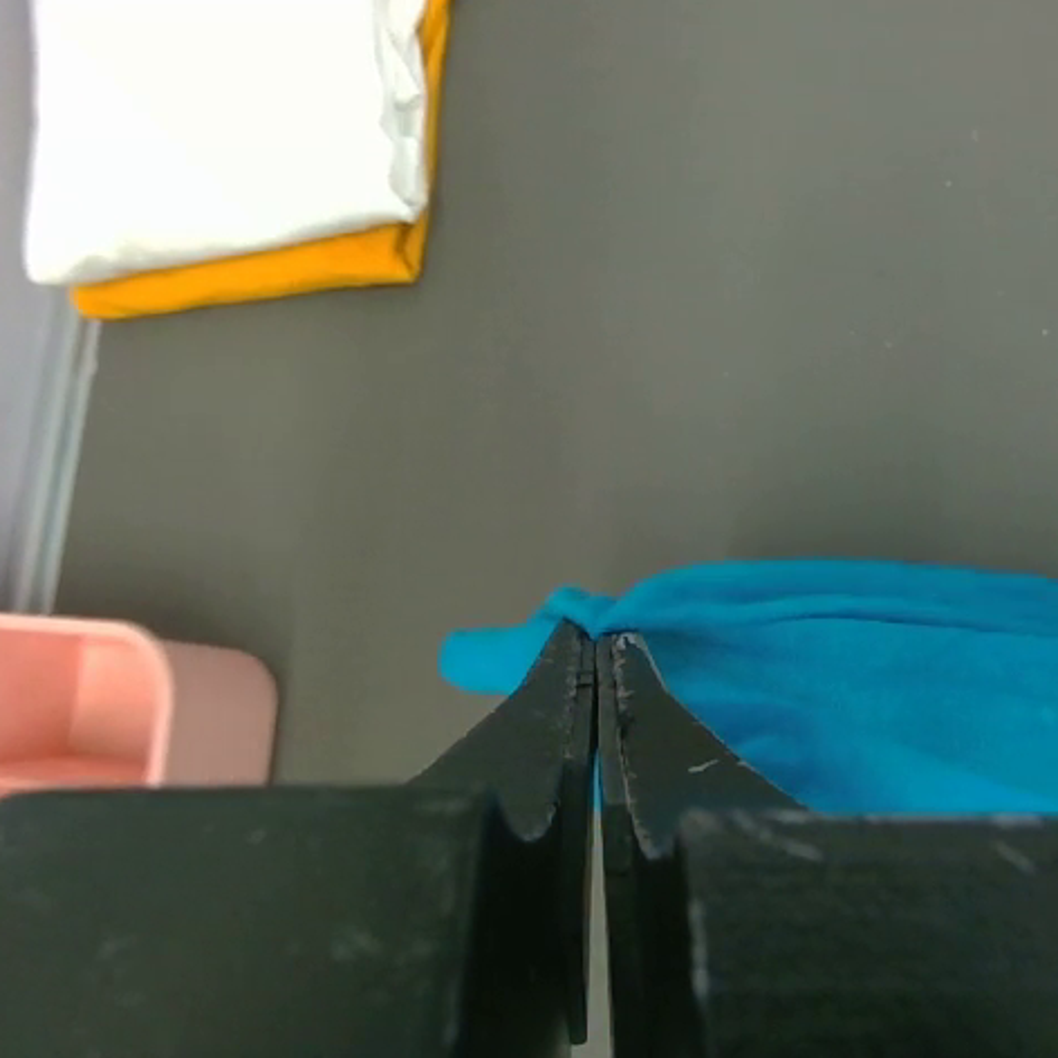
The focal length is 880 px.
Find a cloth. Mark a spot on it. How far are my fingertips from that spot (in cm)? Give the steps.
Where the fingertips would meet: at (597, 639), depth ≈ 14.9 cm
Cloth: at (218, 119), depth ≈ 37.7 cm
Forward = object depth − fingertip depth = 37.7 − 14.9 = 22.8 cm
Right of the fingertips ≈ -16.3 cm
Down from the fingertips ≈ -19.6 cm
Total distance = √(forward² + right² + down²) = √(22.8² + (-16.3)² + (-19.6)²) = 34.2 cm
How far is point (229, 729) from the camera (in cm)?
35.0
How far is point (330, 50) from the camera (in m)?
0.372
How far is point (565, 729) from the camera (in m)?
0.094
